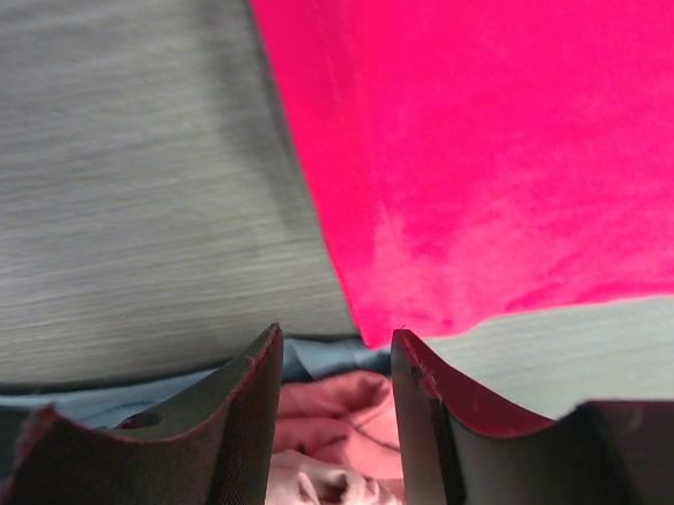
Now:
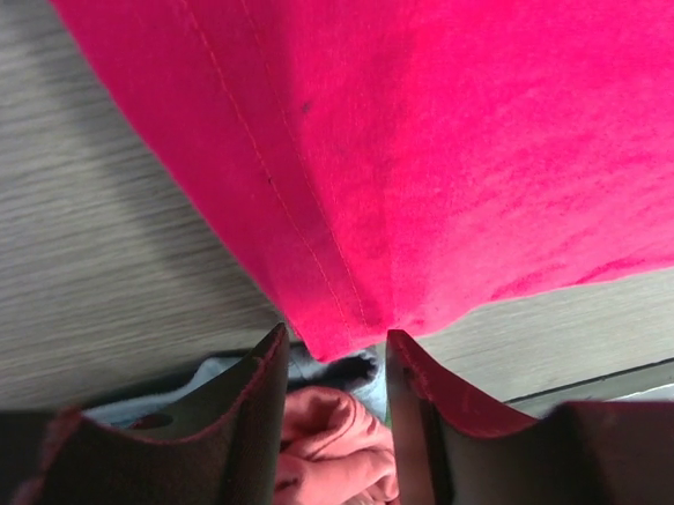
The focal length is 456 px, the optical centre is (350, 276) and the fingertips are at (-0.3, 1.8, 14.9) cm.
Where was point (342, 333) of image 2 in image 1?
[389, 323]
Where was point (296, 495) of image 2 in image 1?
[345, 448]
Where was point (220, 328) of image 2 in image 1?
[303, 310]
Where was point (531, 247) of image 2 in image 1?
[532, 265]
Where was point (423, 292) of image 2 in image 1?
[451, 293]
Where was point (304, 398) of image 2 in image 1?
[354, 379]
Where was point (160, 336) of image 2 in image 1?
[258, 311]
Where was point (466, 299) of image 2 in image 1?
[484, 306]
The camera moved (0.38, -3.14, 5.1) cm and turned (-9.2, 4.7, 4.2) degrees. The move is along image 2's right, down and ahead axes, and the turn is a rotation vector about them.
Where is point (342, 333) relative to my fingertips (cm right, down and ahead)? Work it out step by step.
Same point in image 1: (389, 323)
Lens distortion: small
Corrected for the turn = (389, 323) rotated by (9.2, -4.7, -4.2) degrees = (352, 248)
Shift in y = 248 − 333 = -85 px
Pixels from centre = 248 − 276 = -28 px
Depth = (focal length × move down − pixels from centre × move ahead) / shift = (456 × (-3.14) − (-28) × 5.1) / (-85) = (-1431.84 − (-142.8)) / (-85) = -1289.04 / (-85) = 15.2 cm
Right of the camera = (x − centre x) × depth / focal length = (342 − 350) × 15.2 / 456 = -0.3 cm
Down from the camera = (y − centre y) × depth / focal length = (333 − 276) × 15.2 / 456 = 1.9 cm
From the fingertips = (right, down, depth) − fingertips = (-0.3, 1.9, 15.2) − (-0.3, 1.8, 14.9) = (0.0, 0.1, 0.3) cm
If I closed now, would that point be between the fingertips? yes
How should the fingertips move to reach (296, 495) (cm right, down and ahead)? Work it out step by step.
Same point in image 1: (345, 448)
Lens distortion: small
Corrected for the turn = (345, 448) rotated by (9.2, -4.7, -4.2) degrees = (318, 370)
Shift in y = 370 − 495 = -125 px
Pixels from centre = 370 − 276 = 94 px
Depth = (focal length × move down − pixels from centre × move ahead) / shift = (456 × (-3.14) − 94 × 5.1) / (-125) = (-1431.84 − 479.4) / (-125) = -1911.24 / (-125) = 15.3 cm
Right of the camera = (x − centre x) × depth / focal length = (296 − 350) × 15.3 / 456 = -1.8 cm
Down from the camera = (y − centre y) × depth / focal length = (495 − 276) × 15.3 / 456 = 7.3 cm
From the fingertips = (right, down, depth) − fingertips = (-1.8, 7.3, 15.3) − (-0.3, 1.8, 14.9) = (-1.5, 5.5, 0.4) cm
If I closed now, would that point be between the fingertips? no
